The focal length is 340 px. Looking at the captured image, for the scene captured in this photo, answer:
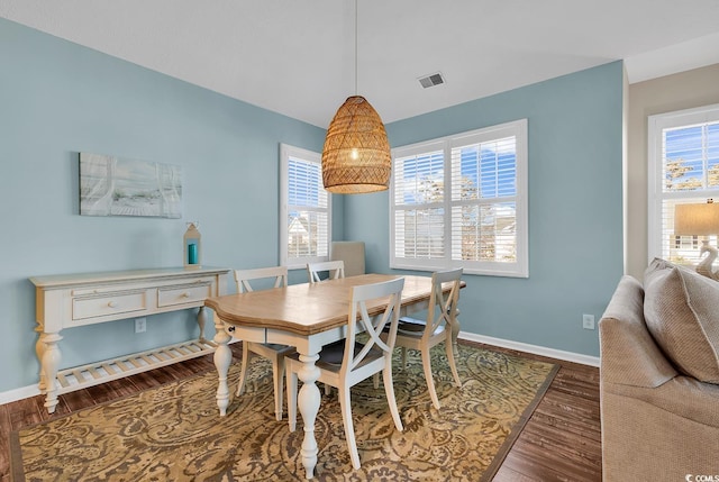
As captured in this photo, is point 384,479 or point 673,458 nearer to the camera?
point 673,458

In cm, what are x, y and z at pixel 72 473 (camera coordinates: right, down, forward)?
(-138, 112, 162)

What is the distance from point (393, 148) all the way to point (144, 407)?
11.9 feet

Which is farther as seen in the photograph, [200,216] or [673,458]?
[200,216]

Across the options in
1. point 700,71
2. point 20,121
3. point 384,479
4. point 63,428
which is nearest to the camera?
point 384,479

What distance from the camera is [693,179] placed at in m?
3.00

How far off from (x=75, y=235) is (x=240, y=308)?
1748 mm

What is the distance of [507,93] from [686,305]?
2.88 meters

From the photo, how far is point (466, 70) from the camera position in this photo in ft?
10.2

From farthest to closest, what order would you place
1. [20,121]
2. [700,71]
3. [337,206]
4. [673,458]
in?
[337,206] → [700,71] → [20,121] → [673,458]

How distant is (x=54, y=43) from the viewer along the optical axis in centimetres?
251

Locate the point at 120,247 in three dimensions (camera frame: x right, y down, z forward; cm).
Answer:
(-202, 6, 285)

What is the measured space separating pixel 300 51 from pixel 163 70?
1.29 m

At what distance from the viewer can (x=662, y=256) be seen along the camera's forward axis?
3.14 m

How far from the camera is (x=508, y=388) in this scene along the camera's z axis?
252 centimetres

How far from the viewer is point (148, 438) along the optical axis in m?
1.90

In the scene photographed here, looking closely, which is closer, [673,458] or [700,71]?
[673,458]

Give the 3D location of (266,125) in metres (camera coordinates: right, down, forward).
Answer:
(-1.08, -1.35, 3.92)

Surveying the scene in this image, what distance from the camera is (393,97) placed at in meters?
3.66

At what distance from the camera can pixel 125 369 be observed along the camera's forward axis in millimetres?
2611

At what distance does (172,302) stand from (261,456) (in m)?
1.54

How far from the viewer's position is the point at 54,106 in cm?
252

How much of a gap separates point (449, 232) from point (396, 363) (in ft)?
5.41
